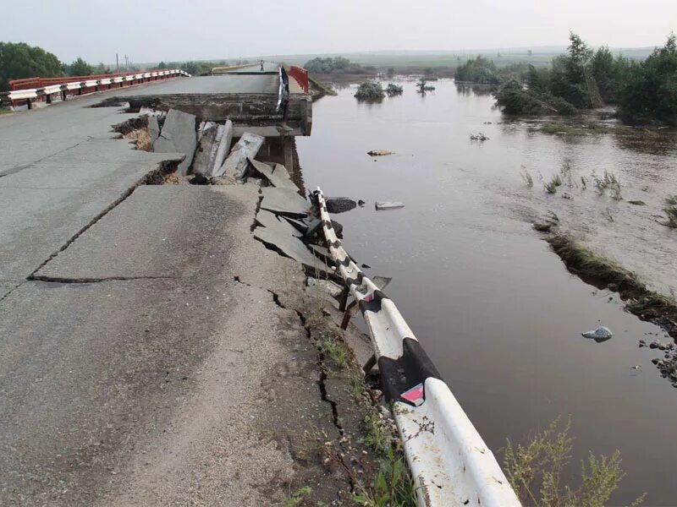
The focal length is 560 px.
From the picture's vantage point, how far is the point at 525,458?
273cm

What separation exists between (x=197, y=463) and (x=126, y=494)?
1.05 feet

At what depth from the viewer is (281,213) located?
772cm

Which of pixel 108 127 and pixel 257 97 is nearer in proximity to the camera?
pixel 108 127

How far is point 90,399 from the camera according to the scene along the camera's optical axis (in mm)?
2957

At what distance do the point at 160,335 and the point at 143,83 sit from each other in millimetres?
26531

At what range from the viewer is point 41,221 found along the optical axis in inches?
223

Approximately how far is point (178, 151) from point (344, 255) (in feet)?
19.7

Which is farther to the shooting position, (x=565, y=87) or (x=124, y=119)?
(x=565, y=87)

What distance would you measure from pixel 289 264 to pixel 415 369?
2.30 metres

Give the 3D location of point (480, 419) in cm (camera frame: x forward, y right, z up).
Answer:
(515, 131, -154)

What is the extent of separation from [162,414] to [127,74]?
26.6 metres

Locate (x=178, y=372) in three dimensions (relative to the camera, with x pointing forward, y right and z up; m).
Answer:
(3.22, -0.92, -0.69)

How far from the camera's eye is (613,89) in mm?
40159

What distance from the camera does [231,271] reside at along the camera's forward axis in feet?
15.5

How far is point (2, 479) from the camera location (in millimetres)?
2399

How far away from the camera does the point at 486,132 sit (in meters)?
27.1

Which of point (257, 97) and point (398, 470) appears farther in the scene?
point (257, 97)

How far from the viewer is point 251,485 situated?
2397 mm

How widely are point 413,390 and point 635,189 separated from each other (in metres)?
14.0

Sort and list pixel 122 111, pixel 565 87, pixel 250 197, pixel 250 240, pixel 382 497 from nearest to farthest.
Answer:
pixel 382 497, pixel 250 240, pixel 250 197, pixel 122 111, pixel 565 87

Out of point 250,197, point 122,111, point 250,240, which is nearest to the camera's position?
point 250,240

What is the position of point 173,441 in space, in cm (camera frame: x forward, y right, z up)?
(265, -78, -90)
